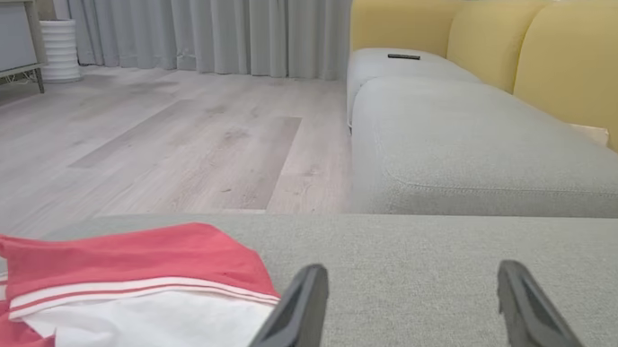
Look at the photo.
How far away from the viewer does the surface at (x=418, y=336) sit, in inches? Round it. 11
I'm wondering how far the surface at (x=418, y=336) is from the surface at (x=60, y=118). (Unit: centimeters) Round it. 250
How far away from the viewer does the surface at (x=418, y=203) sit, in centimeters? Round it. 69
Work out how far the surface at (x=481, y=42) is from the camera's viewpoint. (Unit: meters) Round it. 2.07
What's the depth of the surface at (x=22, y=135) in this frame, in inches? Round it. 85
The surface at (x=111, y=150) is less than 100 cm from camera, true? Nope.
